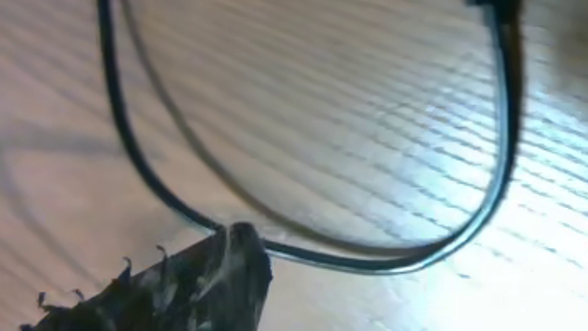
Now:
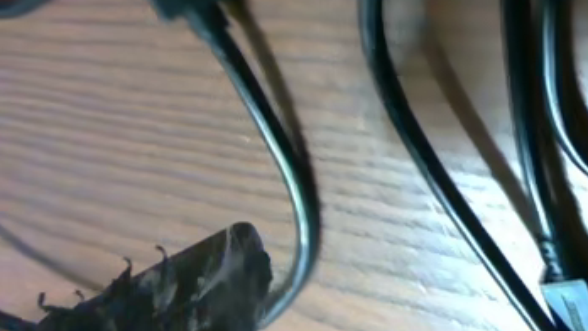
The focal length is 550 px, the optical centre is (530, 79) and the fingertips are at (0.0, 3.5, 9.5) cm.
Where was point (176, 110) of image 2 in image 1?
[414, 74]
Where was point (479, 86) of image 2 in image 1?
out of view
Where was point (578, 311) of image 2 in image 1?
out of view
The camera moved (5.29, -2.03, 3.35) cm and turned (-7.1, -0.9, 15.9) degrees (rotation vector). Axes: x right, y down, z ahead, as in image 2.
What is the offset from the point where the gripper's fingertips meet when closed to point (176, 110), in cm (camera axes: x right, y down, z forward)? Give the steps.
In image 1: (414, 74)
Lens distortion: small
With the camera's turn undone = (414, 74) rotated by (7.1, 0.9, -15.9) degrees = (416, 37)
Parallax in x = 416 - 176 = 240 px
Pixels from centre = 416 - 530 = -114 px
Depth = (focal length × move right - pixels from centre × move ahead) / parallax = (550 × 5.29 - (-114) × 3.35) / 240 = (2909.5 - (-381.9)) / 240 = 3291.4 / 240 = 13.7 cm
Right of the camera = (x - centre x) × depth / focal length = (176 - 530) × 13.7 / 550 = -8.8 cm
Down from the camera = (y - centre y) × depth / focal length = (110 - 79) × 13.7 / 550 = 0.8 cm
Offset = (right, down, depth) - fingertips = (-8.8, 0.8, 13.7) - (0.0, 3.5, 9.5) = (-8.8, -2.7, 4.2) cm
Is that point where the fingertips would close? no
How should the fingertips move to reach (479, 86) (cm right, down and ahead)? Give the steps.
In image 1: out of view, so can't triangulate
Depth by eye ≈ 10.8 cm
Right of the camera = (x - centre x) × depth / focal length = (479 - 530) × 10.8 / 550 = -1.0 cm
Down from the camera = (y - centre y) × depth / focal length = (86 - 79) × 10.8 / 550 = 0.1 cm
Offset = (right, down, depth) - fingertips = (-1.0, 0.1, 10.8) - (0.0, 3.5, 9.5) = (-1.0, -3.4, 1.3) cm
Is that point where the fingertips would close? no
